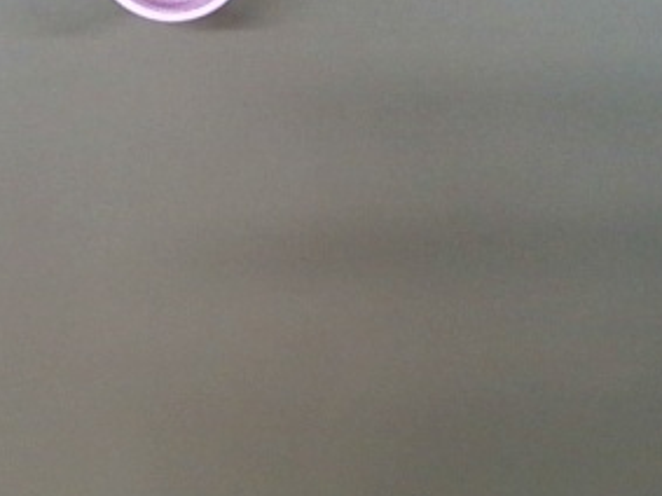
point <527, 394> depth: 68.9 cm
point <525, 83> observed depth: 62.2 cm
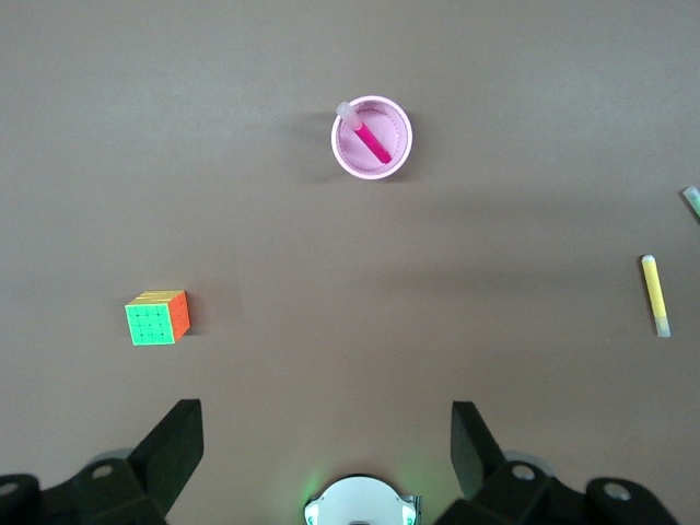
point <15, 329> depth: 64.2 cm
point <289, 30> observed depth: 52.6 cm
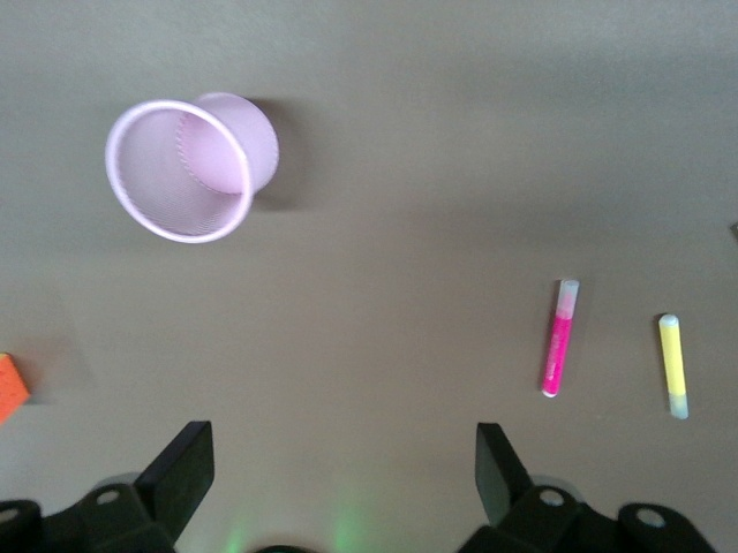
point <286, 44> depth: 32.4 cm
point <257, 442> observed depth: 51.5 cm
